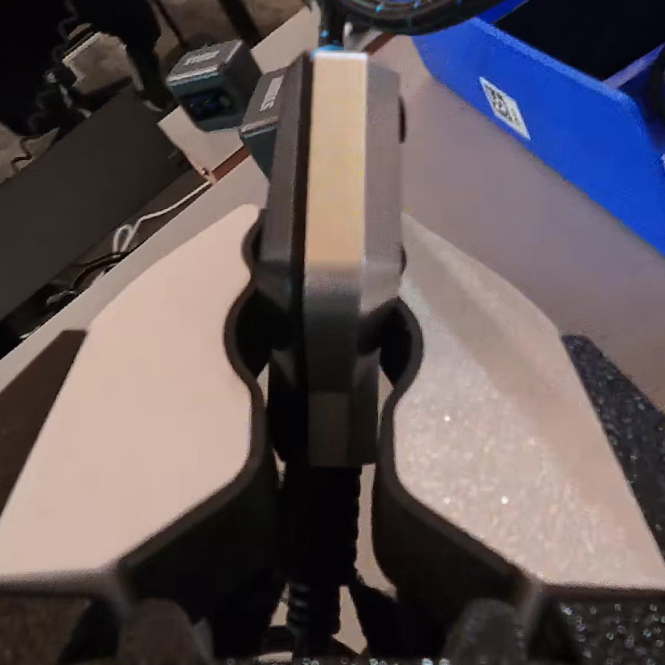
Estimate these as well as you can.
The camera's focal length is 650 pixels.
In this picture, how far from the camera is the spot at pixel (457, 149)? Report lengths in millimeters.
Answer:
411 mm
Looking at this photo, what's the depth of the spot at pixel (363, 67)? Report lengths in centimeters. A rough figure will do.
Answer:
9 cm
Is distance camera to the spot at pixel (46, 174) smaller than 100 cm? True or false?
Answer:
true
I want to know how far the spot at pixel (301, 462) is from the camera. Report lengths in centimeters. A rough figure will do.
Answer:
11 cm
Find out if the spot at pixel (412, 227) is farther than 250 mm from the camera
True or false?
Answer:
false
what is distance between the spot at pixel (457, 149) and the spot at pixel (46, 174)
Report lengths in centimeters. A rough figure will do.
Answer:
38 cm
